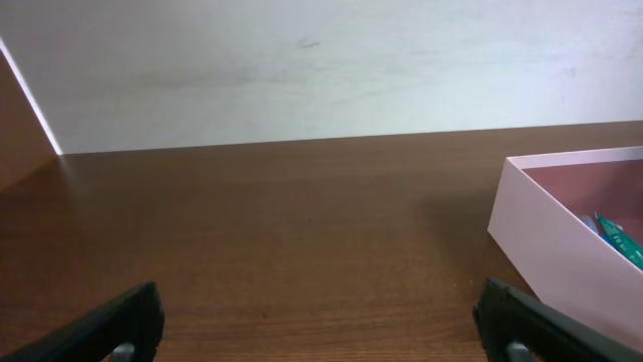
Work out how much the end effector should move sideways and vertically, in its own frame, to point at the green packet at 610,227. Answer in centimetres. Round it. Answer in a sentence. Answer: In the gripper's own frame, pointing the fingers straight at the green packet at 610,227 calls for a shift of 30 centimetres to the right and 12 centimetres down.
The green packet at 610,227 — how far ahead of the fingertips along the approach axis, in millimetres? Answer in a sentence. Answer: In the pointing direction, the distance still to close between the jaws and the green packet at 610,227 is 207 millimetres.
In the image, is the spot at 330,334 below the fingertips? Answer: Yes.
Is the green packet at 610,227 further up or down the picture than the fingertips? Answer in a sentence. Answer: The green packet at 610,227 is further up in the picture.
